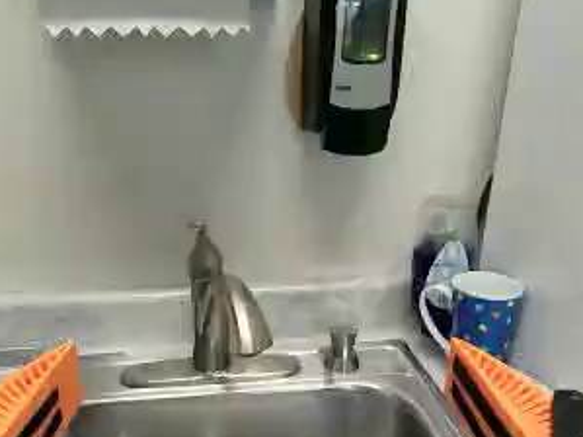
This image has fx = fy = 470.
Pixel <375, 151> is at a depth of 63 cm.
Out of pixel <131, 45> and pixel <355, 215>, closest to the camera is pixel <131, 45>.
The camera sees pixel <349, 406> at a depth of 64 cm.
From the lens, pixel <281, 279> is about 76 cm away.
